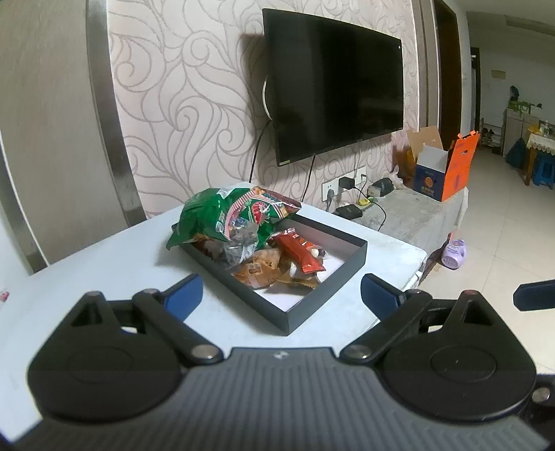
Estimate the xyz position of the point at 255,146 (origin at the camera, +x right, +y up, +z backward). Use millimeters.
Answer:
(-76, 267, -852)

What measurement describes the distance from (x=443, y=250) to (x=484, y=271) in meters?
0.367

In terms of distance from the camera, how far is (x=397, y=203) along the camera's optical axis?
1.261 m

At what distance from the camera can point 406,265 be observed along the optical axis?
0.369 m

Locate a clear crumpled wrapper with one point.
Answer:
(239, 246)

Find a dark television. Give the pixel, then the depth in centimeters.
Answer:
[334, 85], 86.8 centimeters

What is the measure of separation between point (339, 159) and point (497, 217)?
200.4 centimetres

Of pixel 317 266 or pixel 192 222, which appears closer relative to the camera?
pixel 317 266

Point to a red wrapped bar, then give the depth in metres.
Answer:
[301, 251], 0.354 metres

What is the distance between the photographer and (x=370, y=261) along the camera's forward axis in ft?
1.268

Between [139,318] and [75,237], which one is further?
[75,237]

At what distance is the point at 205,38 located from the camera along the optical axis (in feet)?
1.975

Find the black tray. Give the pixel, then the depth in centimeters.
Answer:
[314, 297], 30.6 centimeters

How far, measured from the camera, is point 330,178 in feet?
3.741

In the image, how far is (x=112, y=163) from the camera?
53.8cm

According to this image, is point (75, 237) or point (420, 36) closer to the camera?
point (75, 237)

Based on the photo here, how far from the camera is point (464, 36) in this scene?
202.1 cm

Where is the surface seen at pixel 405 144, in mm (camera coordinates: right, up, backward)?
(857, 536, -1545)

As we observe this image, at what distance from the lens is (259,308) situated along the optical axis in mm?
305

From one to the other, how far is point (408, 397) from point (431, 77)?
212.9 cm

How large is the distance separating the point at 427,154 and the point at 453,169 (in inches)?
6.69

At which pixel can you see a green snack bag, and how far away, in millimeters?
(229, 214), 383 millimeters
